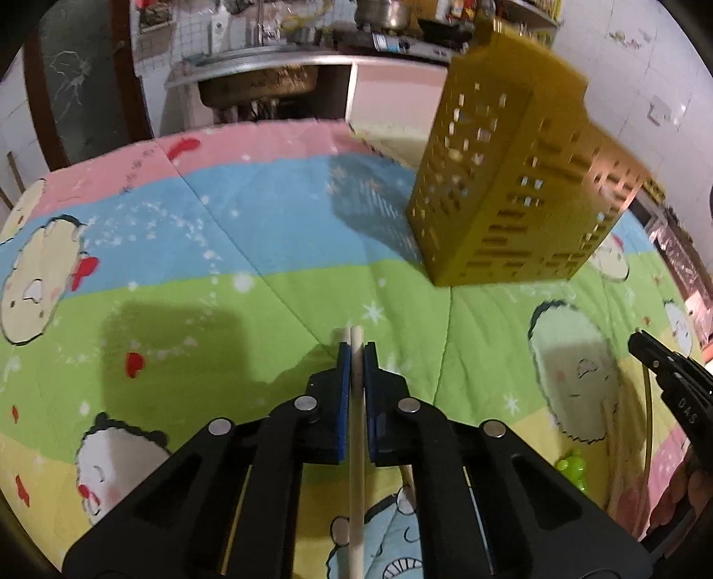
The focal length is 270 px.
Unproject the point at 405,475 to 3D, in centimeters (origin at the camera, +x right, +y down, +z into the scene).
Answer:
(2.2, 8.8, 10.2)

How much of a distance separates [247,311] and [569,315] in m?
0.225

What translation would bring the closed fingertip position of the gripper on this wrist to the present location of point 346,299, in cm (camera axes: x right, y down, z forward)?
(-0.5, -2.6, 2.0)

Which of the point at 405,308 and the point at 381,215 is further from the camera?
the point at 381,215

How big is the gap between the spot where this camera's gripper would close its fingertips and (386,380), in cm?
4.5

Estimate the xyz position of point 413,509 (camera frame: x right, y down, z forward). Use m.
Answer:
(0.026, 0.103, 0.092)

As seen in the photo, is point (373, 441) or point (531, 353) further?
point (531, 353)

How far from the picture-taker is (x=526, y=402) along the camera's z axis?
0.124 metres

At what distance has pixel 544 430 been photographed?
4.52 inches

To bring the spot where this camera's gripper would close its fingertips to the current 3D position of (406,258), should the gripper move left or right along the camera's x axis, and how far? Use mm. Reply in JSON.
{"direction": "right", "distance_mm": 32}

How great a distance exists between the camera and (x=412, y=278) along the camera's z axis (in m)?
0.165

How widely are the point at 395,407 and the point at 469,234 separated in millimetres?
98

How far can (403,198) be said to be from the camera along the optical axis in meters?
0.206

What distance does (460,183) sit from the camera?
130mm

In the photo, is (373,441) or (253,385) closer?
(373,441)

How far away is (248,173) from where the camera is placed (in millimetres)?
198

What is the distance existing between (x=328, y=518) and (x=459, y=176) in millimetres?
177

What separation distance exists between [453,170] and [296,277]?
0.347 feet

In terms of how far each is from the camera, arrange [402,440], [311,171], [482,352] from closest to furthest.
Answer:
[402,440], [482,352], [311,171]

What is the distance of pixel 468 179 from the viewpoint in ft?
0.401

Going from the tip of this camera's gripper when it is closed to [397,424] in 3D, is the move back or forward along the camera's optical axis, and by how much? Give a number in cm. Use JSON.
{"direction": "back", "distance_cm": 6.3}

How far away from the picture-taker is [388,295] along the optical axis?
0.509 ft

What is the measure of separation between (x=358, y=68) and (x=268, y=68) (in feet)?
1.030

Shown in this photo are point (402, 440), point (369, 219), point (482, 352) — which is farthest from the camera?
point (369, 219)

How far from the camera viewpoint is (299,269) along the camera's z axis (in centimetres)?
15.6

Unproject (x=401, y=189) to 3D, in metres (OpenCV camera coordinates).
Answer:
(0.036, -0.076, 0.211)

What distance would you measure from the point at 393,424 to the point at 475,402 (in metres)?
0.080
